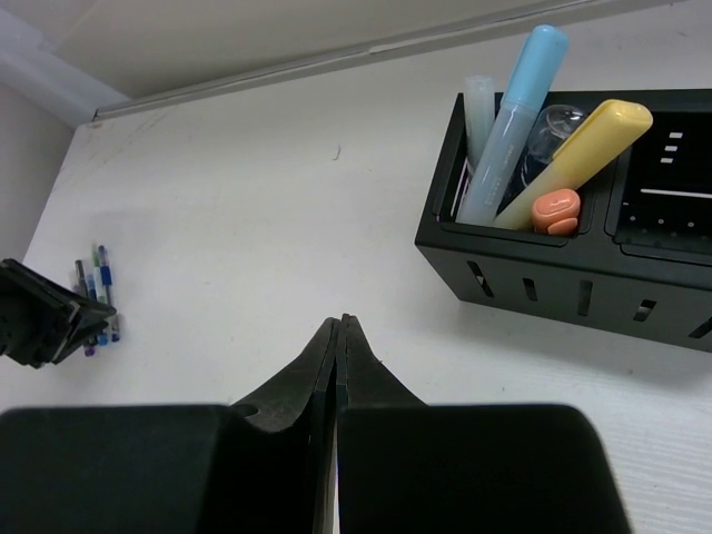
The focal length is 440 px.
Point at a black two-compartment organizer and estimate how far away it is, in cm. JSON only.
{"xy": [631, 275], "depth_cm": 20.6}
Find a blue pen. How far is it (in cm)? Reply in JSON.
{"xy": [545, 47], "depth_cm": 22.9}
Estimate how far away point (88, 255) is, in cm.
60.6
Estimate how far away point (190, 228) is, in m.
0.536
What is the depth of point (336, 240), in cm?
44.0
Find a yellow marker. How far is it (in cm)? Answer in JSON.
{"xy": [616, 122], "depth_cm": 18.9}
